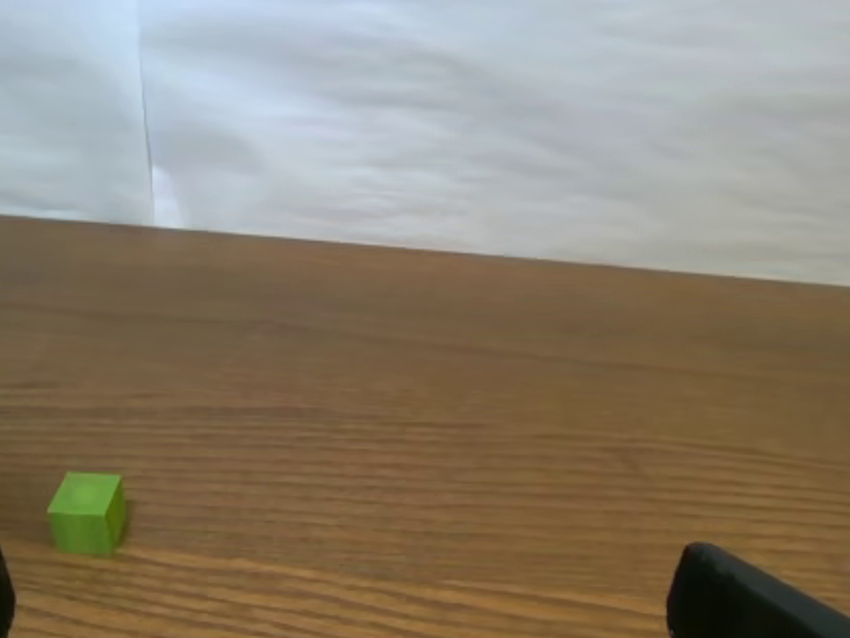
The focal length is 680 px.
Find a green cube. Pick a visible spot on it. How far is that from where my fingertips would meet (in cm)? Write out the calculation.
Where the fingertips would meet: at (338, 578), depth ≈ 9.9 cm
Green cube: at (85, 511), depth ≈ 30.5 cm
Ahead = object depth - fingertip depth = 30.5 - 9.9 = 20.6 cm
Right of the fingertips ≈ -11.4 cm
Down from the fingertips ≈ 3.3 cm
Distance = √(ahead² + right² + down²) = √(20.6² + (-11.4)² + 3.3²) = 23.8 cm
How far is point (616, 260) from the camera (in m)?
0.623
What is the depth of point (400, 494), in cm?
36.2
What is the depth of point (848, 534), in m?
0.352
